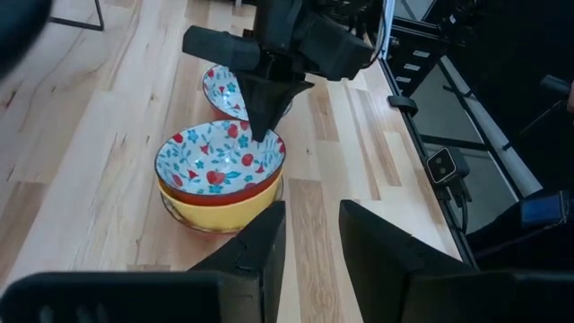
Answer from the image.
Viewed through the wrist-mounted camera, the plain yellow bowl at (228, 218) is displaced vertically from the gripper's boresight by 7.0 centimeters down.
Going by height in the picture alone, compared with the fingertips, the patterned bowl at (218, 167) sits higher.
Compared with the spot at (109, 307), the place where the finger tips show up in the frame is higher.
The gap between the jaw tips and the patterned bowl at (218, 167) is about 22.1 centimeters.
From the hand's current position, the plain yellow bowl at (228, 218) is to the left.
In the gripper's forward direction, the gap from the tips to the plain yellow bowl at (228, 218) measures 11.6 centimeters.
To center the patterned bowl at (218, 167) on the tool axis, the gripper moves 8.7 centimeters left and 5.4 centimeters down.
